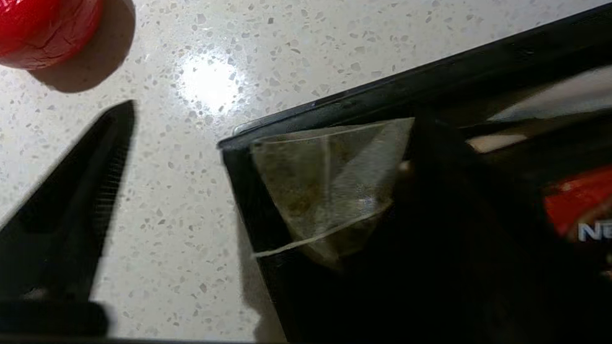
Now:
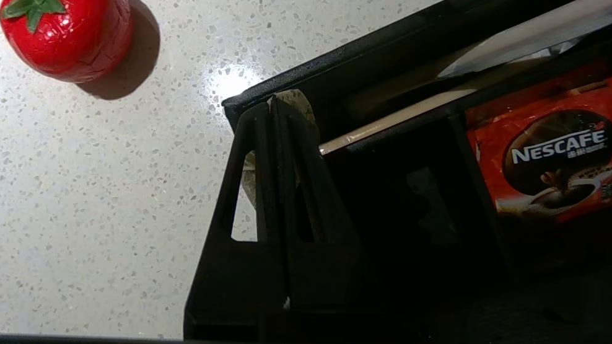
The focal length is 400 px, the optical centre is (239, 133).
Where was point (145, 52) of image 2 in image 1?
[115, 39]
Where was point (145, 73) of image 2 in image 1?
[114, 64]
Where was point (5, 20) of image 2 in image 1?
out of view
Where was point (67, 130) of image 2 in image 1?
[10, 125]
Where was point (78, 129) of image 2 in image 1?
[24, 125]
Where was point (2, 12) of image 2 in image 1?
out of view
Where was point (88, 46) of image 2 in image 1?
[40, 24]
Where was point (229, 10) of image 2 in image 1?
out of view
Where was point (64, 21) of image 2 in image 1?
out of view
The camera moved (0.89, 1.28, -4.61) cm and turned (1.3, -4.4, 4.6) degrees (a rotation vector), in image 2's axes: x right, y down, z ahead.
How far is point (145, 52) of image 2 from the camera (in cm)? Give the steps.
In image 1: (115, 39)
Lens distortion: small
Without the rotation = (115, 39) rotated by (-1.3, 4.4, -4.6) degrees = (142, 59)
Shift in y = 59 − 52 = 7 px, too small to triangulate
Depth by eye ≈ 27.7 cm
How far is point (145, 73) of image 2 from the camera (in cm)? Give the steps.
In image 1: (114, 64)
Lens distortion: small
Without the rotation = (114, 64) rotated by (-1.3, 4.4, -4.6) degrees = (143, 83)
Shift in y = 83 − 73 = 10 px
Pixels from centre = 83 − 133 = -50 px
Depth = (focal length × move down − pixels from centre × move ahead) ÷ shift = (400 × 1.28 − (-50) × (-4.61)) ÷ 10 = (512 − 230.5) ÷ 10 = 281.5 ÷ 10 = 28.1 cm
